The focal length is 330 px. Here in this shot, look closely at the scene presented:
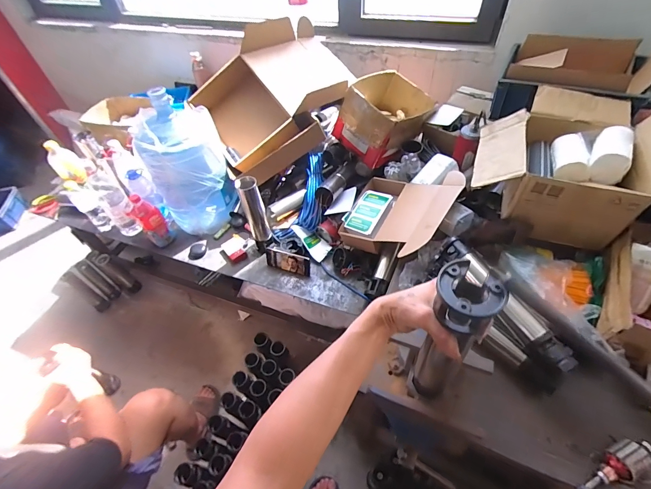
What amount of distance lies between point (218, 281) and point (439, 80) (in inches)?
58.83

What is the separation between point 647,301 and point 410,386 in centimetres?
61.0

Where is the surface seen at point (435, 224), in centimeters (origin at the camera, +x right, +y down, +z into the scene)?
(29.3, -5.2, 87.1)

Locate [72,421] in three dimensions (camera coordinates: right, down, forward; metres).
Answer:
(-1.052, 0.738, 1.367)

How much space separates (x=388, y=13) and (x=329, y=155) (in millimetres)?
767

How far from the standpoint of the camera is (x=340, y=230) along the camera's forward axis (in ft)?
3.581

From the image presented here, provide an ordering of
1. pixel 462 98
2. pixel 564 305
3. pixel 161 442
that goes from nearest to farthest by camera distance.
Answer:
1. pixel 564 305
2. pixel 161 442
3. pixel 462 98

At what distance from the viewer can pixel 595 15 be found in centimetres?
115.8

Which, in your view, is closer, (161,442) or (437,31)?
(161,442)

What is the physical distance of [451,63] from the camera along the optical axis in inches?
56.68

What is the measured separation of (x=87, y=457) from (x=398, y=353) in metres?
0.808

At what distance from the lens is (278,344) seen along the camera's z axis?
123.5cm

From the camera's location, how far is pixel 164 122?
1068 mm

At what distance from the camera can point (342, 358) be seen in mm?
415

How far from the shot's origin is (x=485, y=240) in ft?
2.861

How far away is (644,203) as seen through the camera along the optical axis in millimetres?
741

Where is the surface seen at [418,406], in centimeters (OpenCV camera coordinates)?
(16.5, 28.6, 57.7)

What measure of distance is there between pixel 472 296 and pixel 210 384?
4.850ft

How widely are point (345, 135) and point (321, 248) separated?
434 millimetres

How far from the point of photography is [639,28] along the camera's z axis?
1.160 m

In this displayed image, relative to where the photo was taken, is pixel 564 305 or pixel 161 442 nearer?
pixel 564 305

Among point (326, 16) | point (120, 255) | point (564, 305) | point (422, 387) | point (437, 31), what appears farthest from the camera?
point (120, 255)

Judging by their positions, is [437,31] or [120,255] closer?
[437,31]
